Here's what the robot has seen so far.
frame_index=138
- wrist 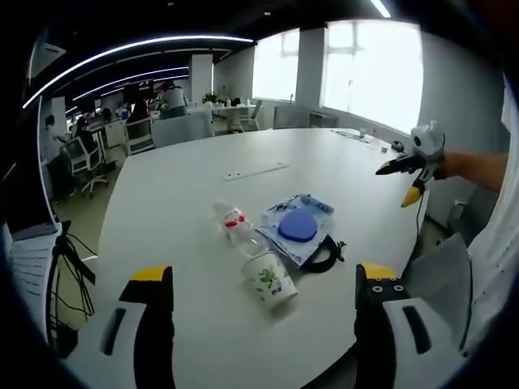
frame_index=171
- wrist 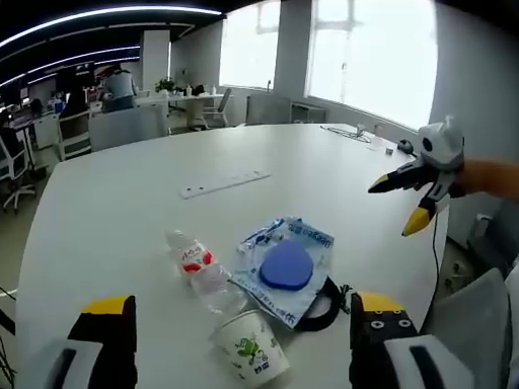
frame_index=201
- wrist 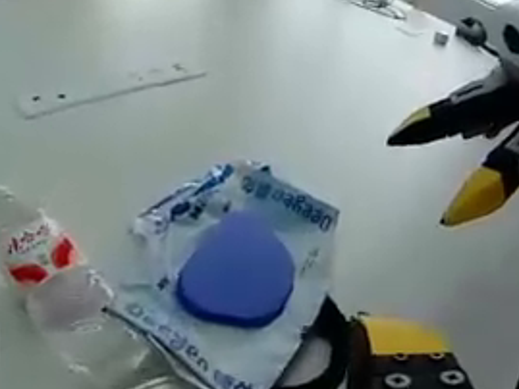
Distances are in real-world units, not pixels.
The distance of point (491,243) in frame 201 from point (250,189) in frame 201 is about 12.7 in.
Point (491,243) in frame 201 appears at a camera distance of 17.7 in.
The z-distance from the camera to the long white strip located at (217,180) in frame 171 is 24.0 in.
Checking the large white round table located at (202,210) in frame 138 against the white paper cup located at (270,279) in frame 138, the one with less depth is the white paper cup.
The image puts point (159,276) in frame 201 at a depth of 9.6 in.
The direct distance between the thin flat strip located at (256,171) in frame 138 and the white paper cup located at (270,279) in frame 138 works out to 18.5 in.
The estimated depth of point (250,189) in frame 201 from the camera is 14.2 in.
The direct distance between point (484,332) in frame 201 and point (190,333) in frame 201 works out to 11.5 in.
